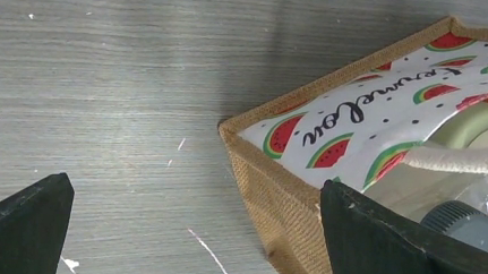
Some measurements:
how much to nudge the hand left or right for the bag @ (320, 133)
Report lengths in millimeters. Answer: 76 mm right.
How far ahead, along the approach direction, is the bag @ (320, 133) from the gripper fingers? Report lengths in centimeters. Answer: Roughly 9.5 cm.
